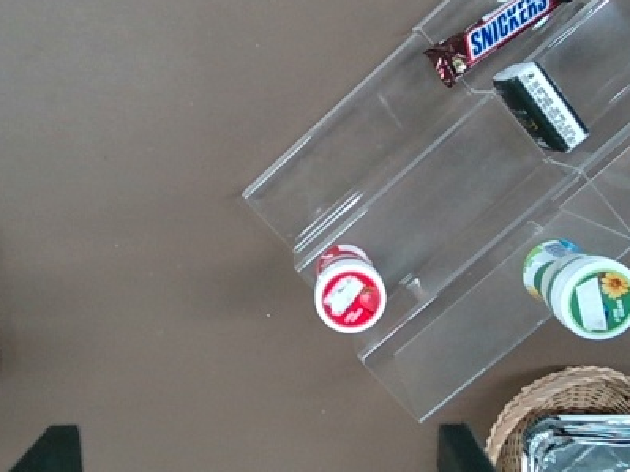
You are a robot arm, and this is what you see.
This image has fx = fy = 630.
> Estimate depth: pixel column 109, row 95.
around 0.588m
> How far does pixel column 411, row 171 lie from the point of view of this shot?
around 0.605m
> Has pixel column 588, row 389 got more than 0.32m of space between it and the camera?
yep
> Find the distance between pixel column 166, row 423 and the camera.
around 0.655m
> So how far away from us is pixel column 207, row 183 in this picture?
around 0.607m
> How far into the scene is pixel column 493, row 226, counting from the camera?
around 0.617m
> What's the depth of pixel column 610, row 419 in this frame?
around 0.605m
